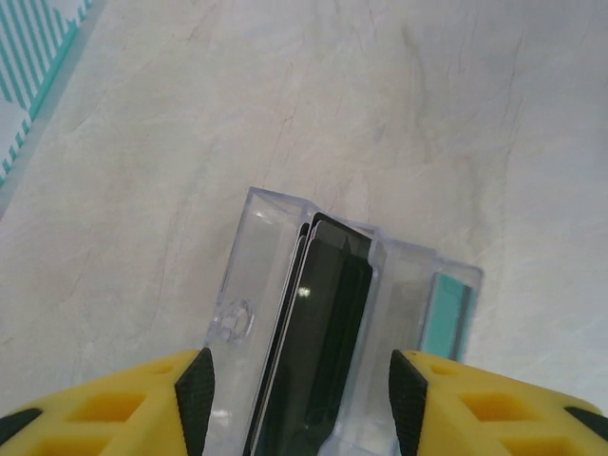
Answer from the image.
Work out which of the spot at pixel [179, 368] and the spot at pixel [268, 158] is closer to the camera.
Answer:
The spot at pixel [179, 368].
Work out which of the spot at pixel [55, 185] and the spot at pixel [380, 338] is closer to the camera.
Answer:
The spot at pixel [380, 338].
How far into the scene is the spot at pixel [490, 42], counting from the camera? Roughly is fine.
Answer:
23 centimeters.
